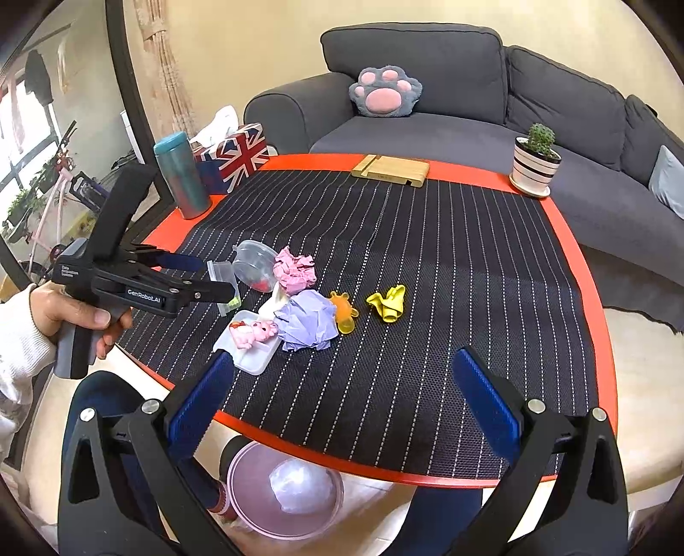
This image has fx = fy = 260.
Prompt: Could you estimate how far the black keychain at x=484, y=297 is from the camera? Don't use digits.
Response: Black keychain not found

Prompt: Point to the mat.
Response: x=428, y=256

